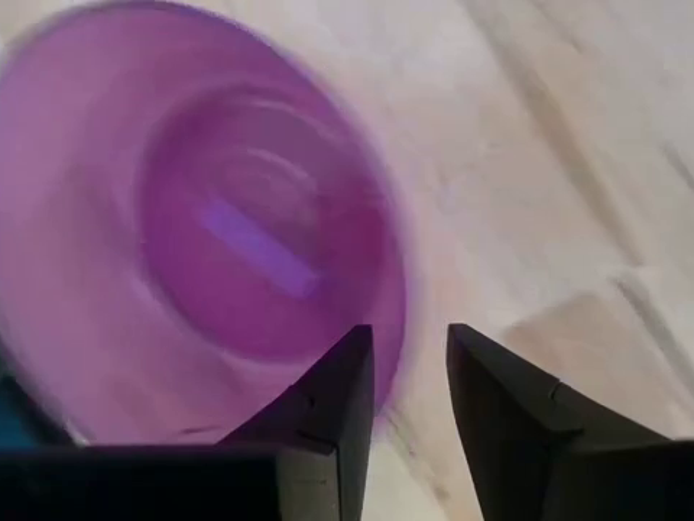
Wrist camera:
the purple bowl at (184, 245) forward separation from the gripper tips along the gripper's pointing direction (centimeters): 6
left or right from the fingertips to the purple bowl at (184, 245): left
